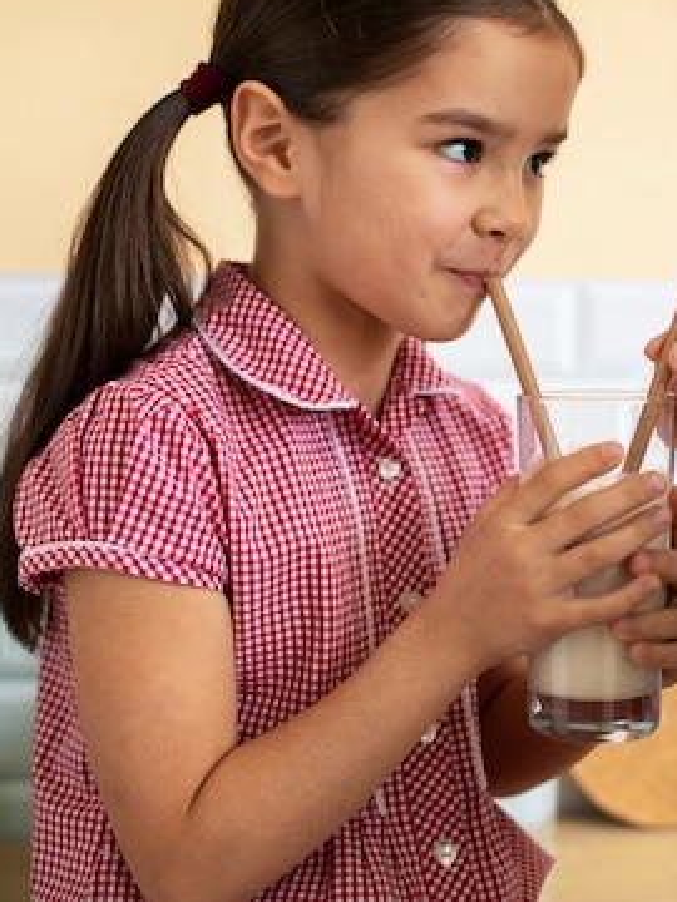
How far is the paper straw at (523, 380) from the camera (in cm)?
108.3
